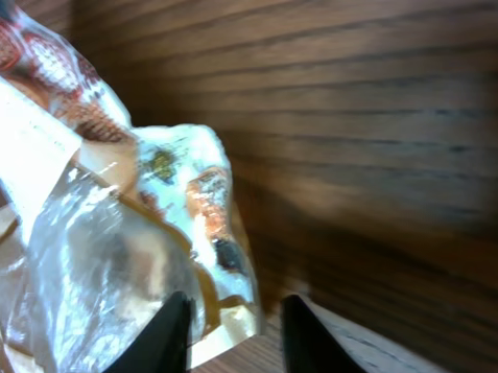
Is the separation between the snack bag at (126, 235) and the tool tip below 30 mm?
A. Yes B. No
B
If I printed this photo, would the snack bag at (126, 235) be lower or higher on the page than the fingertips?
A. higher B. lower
A
